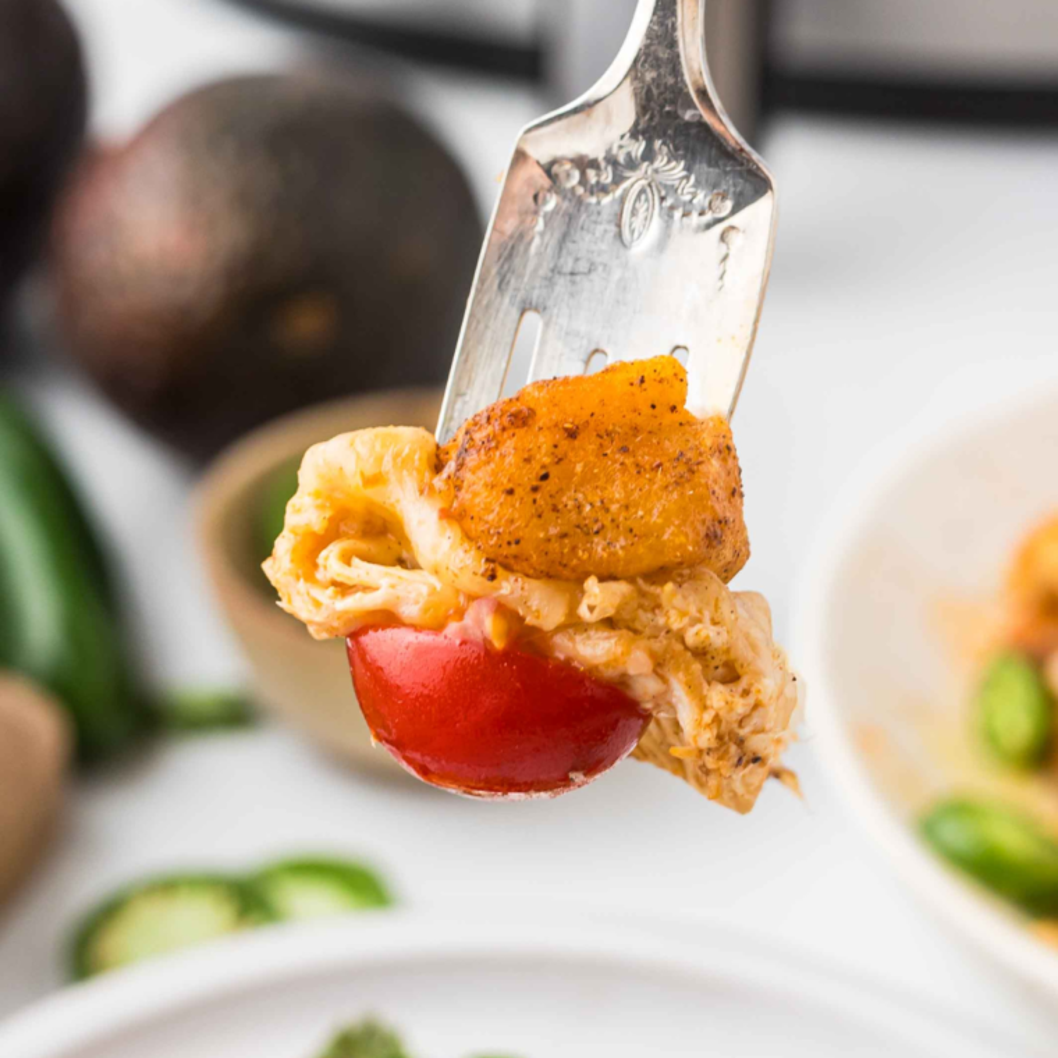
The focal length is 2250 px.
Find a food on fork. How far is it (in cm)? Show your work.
Position in the image: (545, 590)
Edge pixels: (290, 507), (795, 678)
Apparent span = sqrt((795 - 290)^2 + (678 - 507)^2) = 533 px
Actual span: about 4.3 cm
Depth = focal length * actual span / apparent span = 2250 * 4.3 / 533 = 18.2 cm
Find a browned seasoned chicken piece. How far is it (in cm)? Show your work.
Position in the image: (599, 479)
Edge pixels: (440, 471), (741, 485)
Apparent span = sqrt((741 - 440)^2 + (485 - 471)^2) = 301 px
Actual span: about 2.4 cm
Depth = focal length * actual span / apparent span = 2250 * 2.4 / 301 = 17.9 cm
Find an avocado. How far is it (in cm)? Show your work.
Position in the image: (266, 255)
Edge pixels: (61, 318), (471, 192)
Apparent span = sqrt((471 - 61)^2 + (318 - 192)^2) = 429 px
Actual span: about 7.2 cm
Depth = focal length * actual span / apparent span = 2250 * 7.2 / 429 = 37.8 cm
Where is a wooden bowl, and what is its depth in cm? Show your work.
Position in the image: (252, 599)
Edge pixels: (291, 415), (294, 727)
Apparent span = sqrt((294 - 291)^2 + (727 - 415)^2) = 312 px
Actual span: about 4.5 cm
Depth = focal length * actual span / apparent span = 2250 * 4.5 / 312 = 32.5 cm
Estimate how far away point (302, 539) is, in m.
0.184
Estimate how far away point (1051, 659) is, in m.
0.326
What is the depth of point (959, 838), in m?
0.278
